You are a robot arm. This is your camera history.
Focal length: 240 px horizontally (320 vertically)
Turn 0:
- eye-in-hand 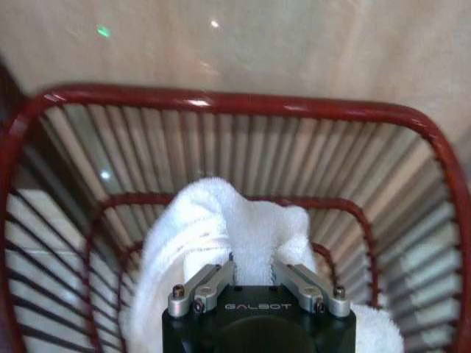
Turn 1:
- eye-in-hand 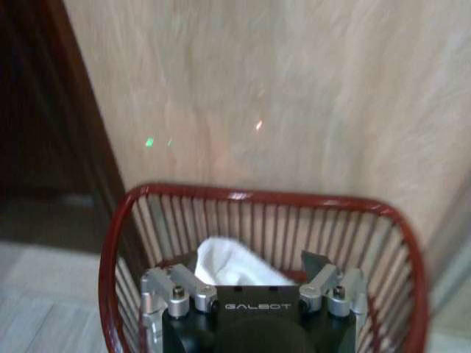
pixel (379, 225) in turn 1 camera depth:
354 mm.
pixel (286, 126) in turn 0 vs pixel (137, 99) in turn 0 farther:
Pixel (286, 126) in turn 0.
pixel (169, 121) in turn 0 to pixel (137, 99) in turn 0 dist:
45 mm.
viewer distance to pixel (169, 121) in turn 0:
289 mm.
